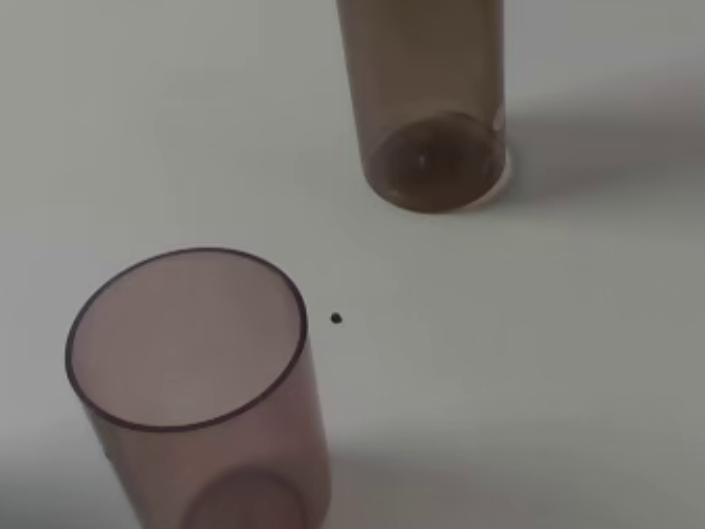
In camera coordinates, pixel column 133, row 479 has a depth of 366 mm.
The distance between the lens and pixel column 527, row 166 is 552 mm.
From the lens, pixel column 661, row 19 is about 630 mm away.
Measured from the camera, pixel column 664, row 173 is 541 mm away.
